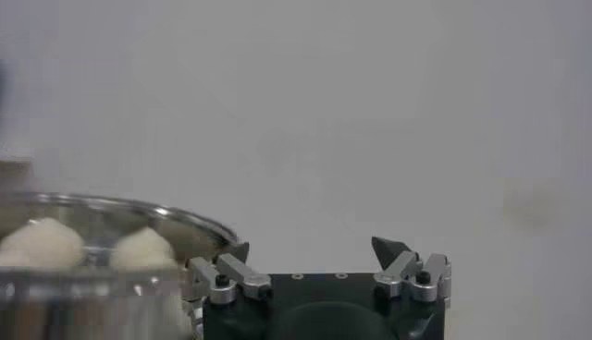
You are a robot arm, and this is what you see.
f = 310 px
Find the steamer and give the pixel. 120,212
